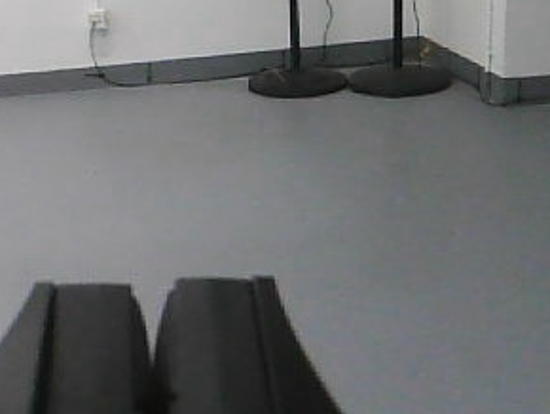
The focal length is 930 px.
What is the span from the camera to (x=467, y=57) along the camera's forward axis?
3.513m

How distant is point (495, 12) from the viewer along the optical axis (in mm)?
3244

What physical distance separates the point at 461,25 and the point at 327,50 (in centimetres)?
54.6

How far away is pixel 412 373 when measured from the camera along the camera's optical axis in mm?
1811

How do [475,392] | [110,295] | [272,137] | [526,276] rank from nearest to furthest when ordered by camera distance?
[110,295]
[475,392]
[526,276]
[272,137]

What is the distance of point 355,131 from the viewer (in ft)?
10.174

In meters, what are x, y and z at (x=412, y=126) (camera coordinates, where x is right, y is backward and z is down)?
(0.447, -3.147, -0.267)

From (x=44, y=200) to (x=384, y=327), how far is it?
1.119m

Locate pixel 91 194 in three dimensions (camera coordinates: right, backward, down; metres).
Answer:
(-0.523, -2.660, -0.032)

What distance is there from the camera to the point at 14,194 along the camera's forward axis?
105.28 inches

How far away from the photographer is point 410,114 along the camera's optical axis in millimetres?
3258

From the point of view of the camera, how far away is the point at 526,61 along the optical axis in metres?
3.281

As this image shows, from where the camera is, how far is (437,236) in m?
2.352

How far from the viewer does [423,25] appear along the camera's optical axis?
3811 millimetres

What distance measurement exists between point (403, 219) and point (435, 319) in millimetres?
504

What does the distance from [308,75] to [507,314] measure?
1.818 metres

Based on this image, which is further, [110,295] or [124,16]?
[124,16]

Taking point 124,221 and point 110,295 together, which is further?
point 124,221

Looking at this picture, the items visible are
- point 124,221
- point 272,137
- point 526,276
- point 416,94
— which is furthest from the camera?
point 416,94

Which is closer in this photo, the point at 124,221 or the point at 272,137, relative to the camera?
the point at 124,221

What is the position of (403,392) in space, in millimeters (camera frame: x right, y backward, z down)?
(221, -1759, 324)
